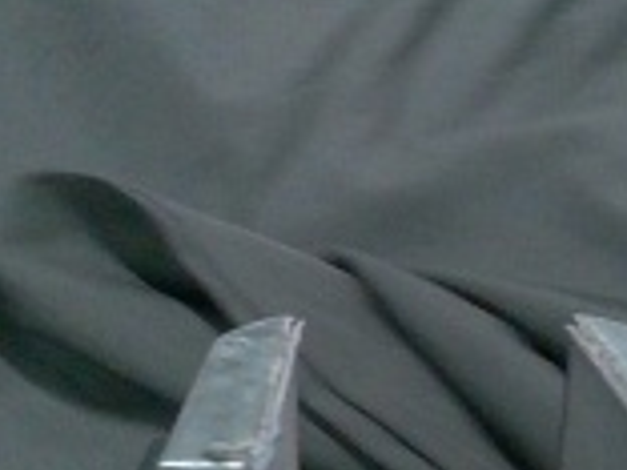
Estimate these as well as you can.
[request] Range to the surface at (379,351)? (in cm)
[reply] around 19.6 cm
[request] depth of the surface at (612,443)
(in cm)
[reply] around 8.5 cm
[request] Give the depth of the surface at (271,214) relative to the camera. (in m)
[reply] around 0.229 m
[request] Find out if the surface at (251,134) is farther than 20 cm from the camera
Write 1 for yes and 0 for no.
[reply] 1
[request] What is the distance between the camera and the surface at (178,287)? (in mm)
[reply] around 212 mm
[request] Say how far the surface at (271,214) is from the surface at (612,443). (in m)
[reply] around 0.152 m
